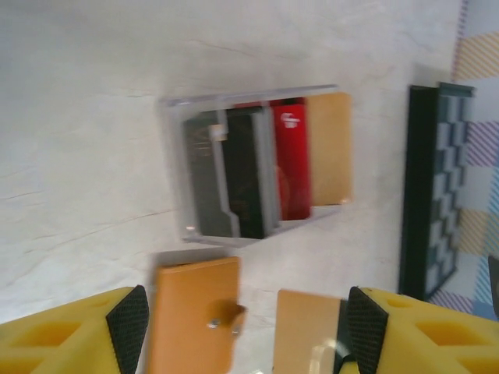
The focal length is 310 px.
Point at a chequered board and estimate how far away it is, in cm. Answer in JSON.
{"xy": [453, 107], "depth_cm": 48.2}
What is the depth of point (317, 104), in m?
0.227
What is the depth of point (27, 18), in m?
0.157
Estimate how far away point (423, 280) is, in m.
0.495
